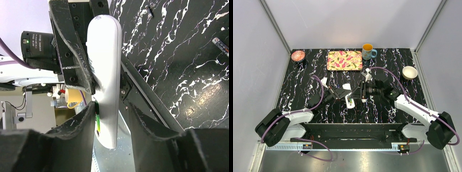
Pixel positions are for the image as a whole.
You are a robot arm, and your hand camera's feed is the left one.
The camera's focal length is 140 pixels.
[request] what's the side-to-side gap from the fingers to the reddish battery seen at (221, 45)
[reply] Looks like 18.7cm to the right.
